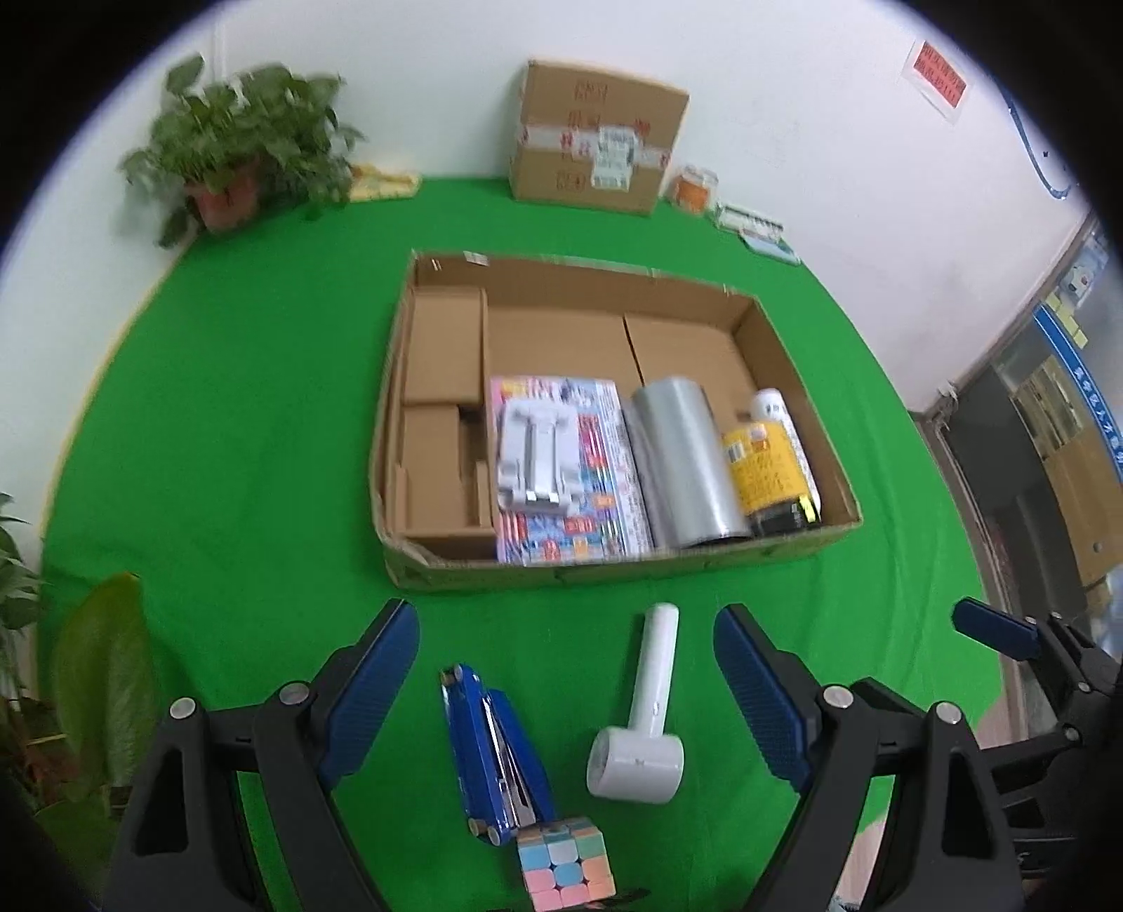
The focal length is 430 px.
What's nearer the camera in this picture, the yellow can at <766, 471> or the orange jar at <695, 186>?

The yellow can.

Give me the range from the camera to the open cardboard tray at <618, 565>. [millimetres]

315 mm.

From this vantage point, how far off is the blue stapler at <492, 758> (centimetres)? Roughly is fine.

24 cm.

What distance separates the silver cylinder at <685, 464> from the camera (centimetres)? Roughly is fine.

34 cm.

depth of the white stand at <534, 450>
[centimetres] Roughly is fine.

34 cm.

